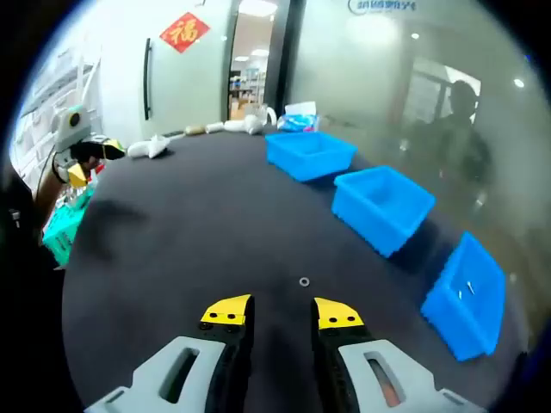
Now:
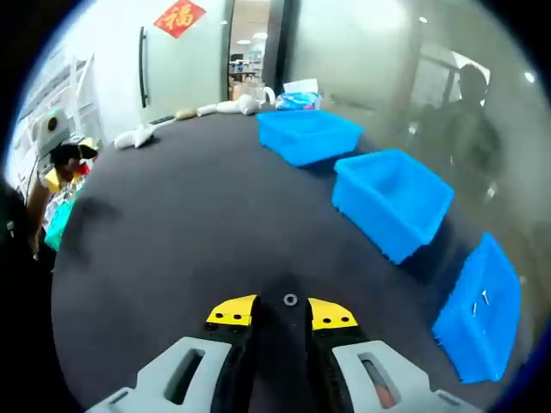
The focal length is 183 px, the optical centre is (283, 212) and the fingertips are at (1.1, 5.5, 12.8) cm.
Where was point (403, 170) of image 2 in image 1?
[391, 183]
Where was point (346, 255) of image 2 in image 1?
[344, 255]
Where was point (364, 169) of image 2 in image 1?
[358, 183]
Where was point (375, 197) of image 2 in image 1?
[368, 205]
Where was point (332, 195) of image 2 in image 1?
[332, 205]
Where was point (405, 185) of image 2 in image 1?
[393, 195]
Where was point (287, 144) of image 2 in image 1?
[293, 163]
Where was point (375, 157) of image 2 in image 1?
[368, 173]
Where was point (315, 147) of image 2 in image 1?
[317, 165]
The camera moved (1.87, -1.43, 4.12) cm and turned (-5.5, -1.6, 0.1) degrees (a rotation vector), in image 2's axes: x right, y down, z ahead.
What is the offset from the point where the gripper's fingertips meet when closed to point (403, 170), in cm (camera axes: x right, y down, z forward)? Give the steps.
In image 1: (391, 183)
Lens distortion: too large to triangulate
Depth by eye ≈ 24.2 cm
Right of the camera ≈ 19.1 cm
Down from the camera ≈ -6.7 cm
From the fingertips = (right, down, depth) - fingertips = (19.1, -6.7, 24.2) - (1.1, 5.5, 12.8) = (18.0, -12.2, 11.4) cm
Between the fingers? no
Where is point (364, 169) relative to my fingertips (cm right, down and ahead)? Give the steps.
In image 1: (358, 183)
Lens distortion: small
Without the rotation = (358, 183) rotated by (5.5, 1.6, -0.1) degrees = (366, 164)
Shift in y = 164 - 169 = -5 px, too small to triangulate
Depth by eye ≈ 20.4 cm
Right of the camera ≈ 9.9 cm
Down from the camera ≈ -5.3 cm
From the fingertips = (right, down, depth) - fingertips = (9.9, -5.3, 20.4) - (1.1, 5.5, 12.8) = (8.8, -10.8, 7.6) cm
Between the fingers? no
